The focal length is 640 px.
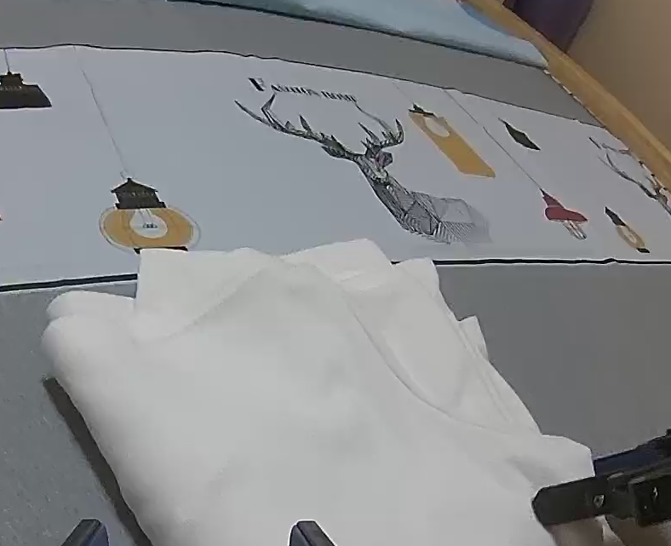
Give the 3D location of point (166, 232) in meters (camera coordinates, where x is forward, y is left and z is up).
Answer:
(0.401, 0.108, 0.027)

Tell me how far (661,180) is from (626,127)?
12.1cm

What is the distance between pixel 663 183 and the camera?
39.55 inches

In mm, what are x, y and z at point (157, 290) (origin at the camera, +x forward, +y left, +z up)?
(302, 86, -8)

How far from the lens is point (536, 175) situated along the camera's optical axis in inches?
29.16

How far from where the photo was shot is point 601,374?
1.622 feet

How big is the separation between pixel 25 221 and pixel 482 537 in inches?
12.33

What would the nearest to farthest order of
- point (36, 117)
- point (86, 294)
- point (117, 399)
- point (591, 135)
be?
1. point (117, 399)
2. point (86, 294)
3. point (36, 117)
4. point (591, 135)

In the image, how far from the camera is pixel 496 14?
4.285ft

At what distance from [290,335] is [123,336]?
0.258ft

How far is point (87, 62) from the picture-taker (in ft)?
1.755

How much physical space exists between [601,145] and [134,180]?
821 millimetres

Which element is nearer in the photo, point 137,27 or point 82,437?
point 82,437

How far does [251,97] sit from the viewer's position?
58.9 centimetres

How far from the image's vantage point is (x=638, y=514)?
0.233m

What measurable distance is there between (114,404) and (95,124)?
0.290m

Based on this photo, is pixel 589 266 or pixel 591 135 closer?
pixel 589 266

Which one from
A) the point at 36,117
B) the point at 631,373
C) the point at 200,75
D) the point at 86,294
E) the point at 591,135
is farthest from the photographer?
the point at 591,135

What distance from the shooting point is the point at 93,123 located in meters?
0.463

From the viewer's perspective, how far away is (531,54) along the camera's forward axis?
1.170 meters

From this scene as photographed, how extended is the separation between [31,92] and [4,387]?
0.299 metres

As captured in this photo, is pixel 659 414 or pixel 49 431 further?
pixel 659 414

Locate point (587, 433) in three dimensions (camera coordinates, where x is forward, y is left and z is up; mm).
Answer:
(428, -187, -108)
